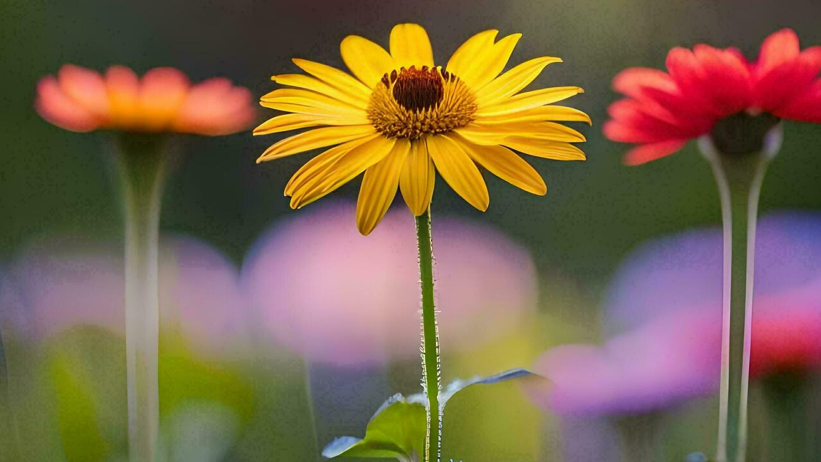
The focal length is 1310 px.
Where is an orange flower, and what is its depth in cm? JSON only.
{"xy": [142, 101], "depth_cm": 40.1}
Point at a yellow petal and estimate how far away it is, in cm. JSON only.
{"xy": [518, 130], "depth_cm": 29.5}
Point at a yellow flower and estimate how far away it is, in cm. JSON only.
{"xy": [418, 121], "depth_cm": 30.2}
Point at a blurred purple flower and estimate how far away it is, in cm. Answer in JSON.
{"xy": [381, 285], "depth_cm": 47.5}
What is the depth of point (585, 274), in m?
0.489
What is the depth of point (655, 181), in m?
0.565
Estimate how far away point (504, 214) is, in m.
0.542
